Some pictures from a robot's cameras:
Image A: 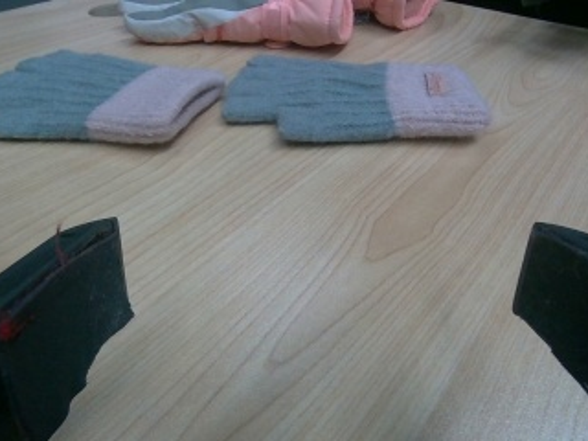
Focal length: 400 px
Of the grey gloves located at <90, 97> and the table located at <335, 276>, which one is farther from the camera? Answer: the grey gloves
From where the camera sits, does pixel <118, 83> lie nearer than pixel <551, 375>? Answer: no
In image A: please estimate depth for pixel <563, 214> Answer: 0.187 meters
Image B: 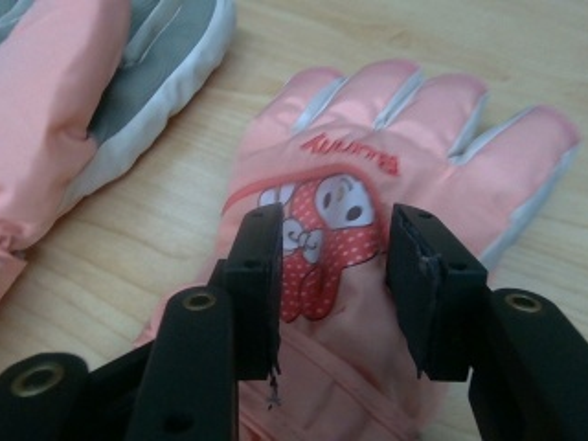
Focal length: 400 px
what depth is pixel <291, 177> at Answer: 0.127 meters
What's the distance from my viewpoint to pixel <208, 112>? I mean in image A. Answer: 0.253 meters
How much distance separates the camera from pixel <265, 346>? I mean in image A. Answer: 0.136 meters
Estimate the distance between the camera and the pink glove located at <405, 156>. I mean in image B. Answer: 0.134 meters
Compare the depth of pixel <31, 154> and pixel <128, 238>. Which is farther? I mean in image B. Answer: pixel <128, 238>
